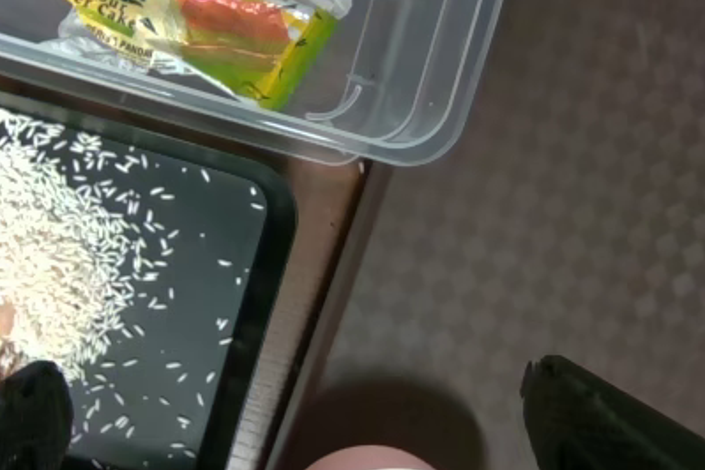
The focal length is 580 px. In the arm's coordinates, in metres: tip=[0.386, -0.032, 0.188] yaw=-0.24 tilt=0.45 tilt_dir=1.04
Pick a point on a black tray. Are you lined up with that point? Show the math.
Black tray: at (235, 230)
Where the gripper would land: (235, 243)
Gap right in the image ≈ 0.000 m
Gap up in the image ≈ 0.006 m
Image right, in the arm's axes = (cos(yaw), sin(yaw)) = (cos(-0.24), sin(-0.24)) = (0.971, -0.238)
Image up, in the arm's axes = (-sin(yaw), cos(yaw)) = (0.238, 0.971)
Move = gap right · image right + gap up · image up = 0.000 · (0.971, -0.238) + 0.006 · (0.238, 0.971) = (0.001, 0.006) m
New position = tip + move = (0.386, -0.032) + (0.001, 0.006) = (0.387, -0.026) m
Distance to move = √(0.001² + 0.006²) = 0.006 m
Lined up (within 0.02 m)? 0.006 < 0.02, so yes
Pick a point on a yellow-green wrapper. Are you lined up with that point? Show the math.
Yellow-green wrapper: at (165, 0)
Where the gripper would land: (235, 243)
Gap right in the image ≈ -0.034 m
Gap up in the image ≈ 0.109 m
Image right, in the arm's axes = (cos(yaw), sin(yaw)) = (cos(-0.24), sin(-0.24)) = (0.971, -0.238)
Image up, in the arm's axes = (-sin(yaw), cos(yaw)) = (0.238, 0.971)
Move = gap right · image right + gap up · image up = -0.034 · (0.971, -0.238) + 0.109 · (0.238, 0.971) = (-0.007, 0.114) m
New position = tip + move = (0.386, -0.032) + (-0.007, 0.114) = (0.379, 0.082) m
Distance to move = √((-0.007)² + 0.114²) = 0.114 m
Lined up (within 0.02 m)? 0.114 ≥ 0.02, so no
